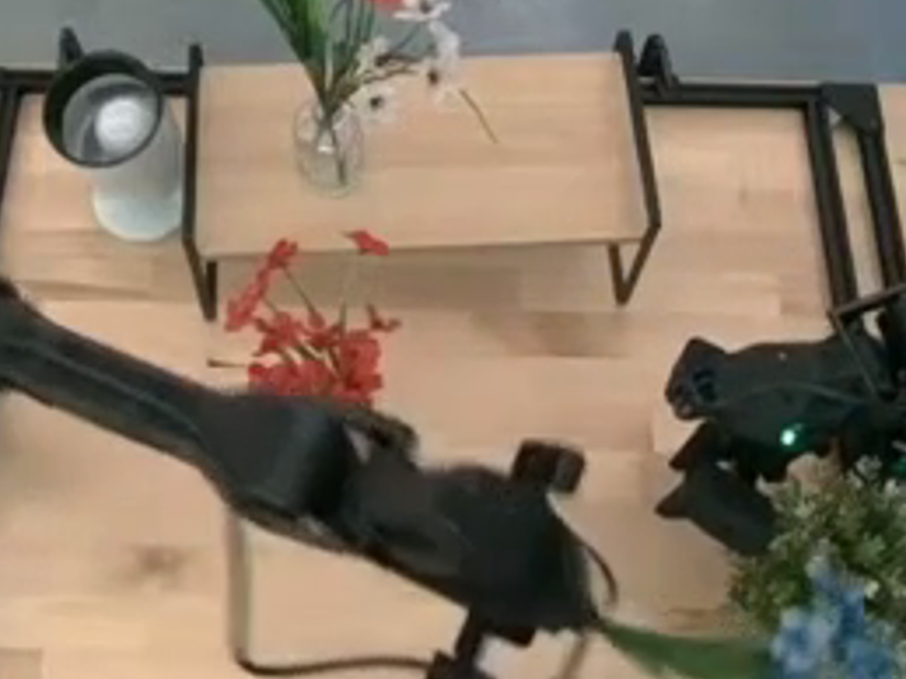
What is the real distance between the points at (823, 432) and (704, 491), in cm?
9.3
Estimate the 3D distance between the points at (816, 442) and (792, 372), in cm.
11.2
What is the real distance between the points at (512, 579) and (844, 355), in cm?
26.1
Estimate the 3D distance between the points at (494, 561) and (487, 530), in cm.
1.7
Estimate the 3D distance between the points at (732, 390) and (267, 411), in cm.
30.9
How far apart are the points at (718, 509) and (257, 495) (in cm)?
33.5
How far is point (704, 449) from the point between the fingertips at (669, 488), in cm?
4.2
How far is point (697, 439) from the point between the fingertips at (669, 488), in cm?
4.5
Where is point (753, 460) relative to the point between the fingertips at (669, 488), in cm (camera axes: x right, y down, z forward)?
3.9, -3.7, -8.7
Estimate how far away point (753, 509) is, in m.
0.774
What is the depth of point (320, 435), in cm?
62.8
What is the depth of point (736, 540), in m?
0.768
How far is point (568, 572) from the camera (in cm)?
63.7
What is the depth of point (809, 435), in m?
0.776
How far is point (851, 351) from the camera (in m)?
0.719
